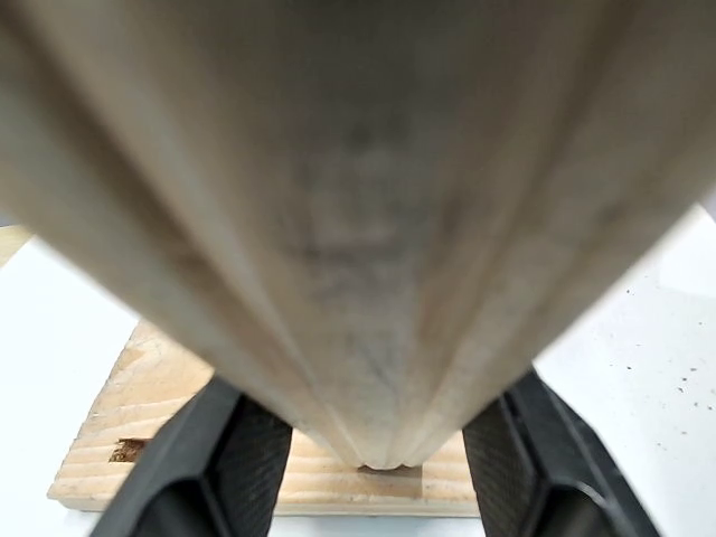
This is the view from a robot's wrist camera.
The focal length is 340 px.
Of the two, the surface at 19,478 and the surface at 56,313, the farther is the surface at 56,313.
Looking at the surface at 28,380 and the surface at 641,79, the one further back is the surface at 28,380.
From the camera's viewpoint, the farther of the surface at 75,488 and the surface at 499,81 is the surface at 75,488.
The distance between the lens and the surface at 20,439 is 21.2 cm.
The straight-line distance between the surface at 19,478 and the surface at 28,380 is 7.2 cm.
